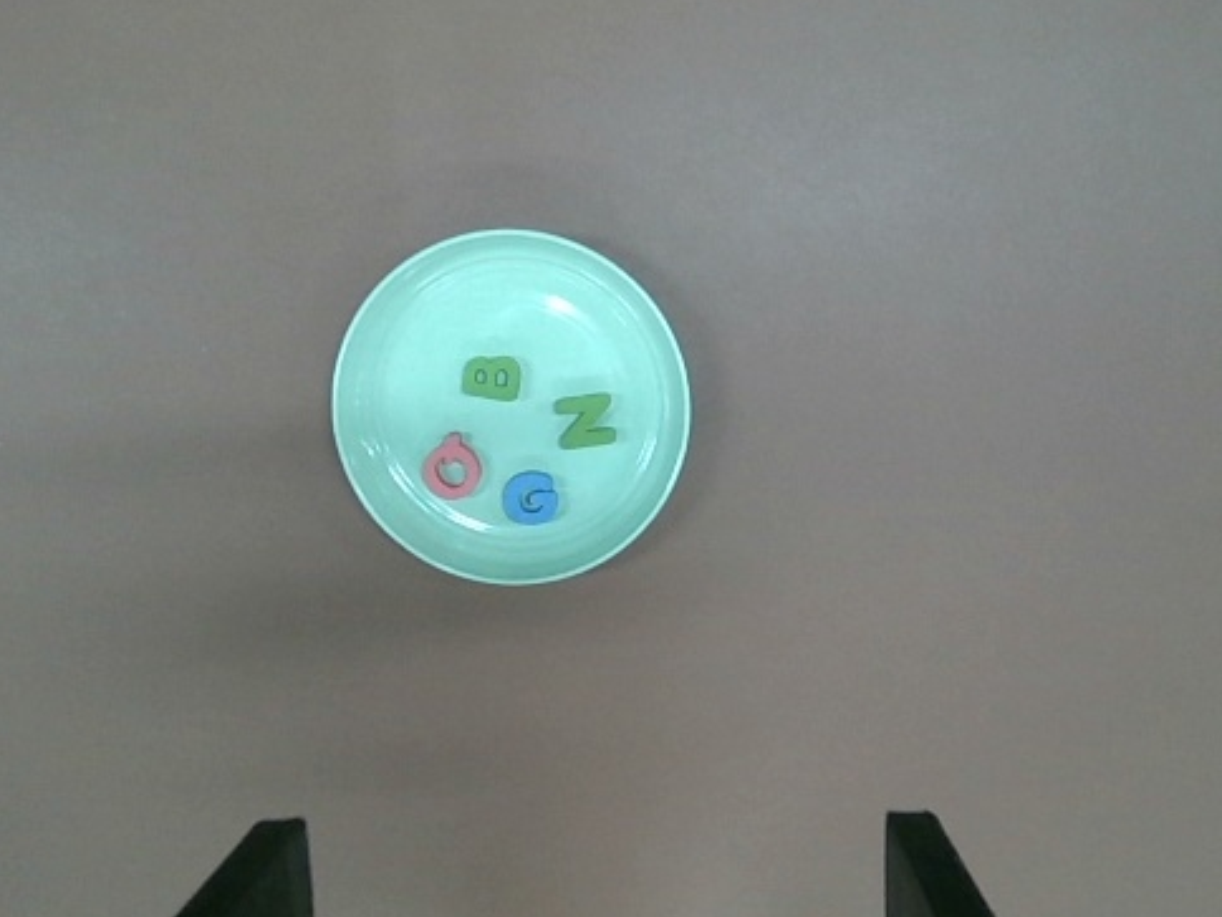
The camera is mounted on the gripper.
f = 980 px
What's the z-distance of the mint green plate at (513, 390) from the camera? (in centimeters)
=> Its depth is about 56.1 centimeters.
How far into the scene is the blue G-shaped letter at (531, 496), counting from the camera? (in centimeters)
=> Looks like 56.9 centimeters.
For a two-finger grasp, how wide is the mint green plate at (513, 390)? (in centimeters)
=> Maybe 19.6 centimeters.
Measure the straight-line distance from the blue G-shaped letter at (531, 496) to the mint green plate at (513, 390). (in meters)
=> ~0.062 meters
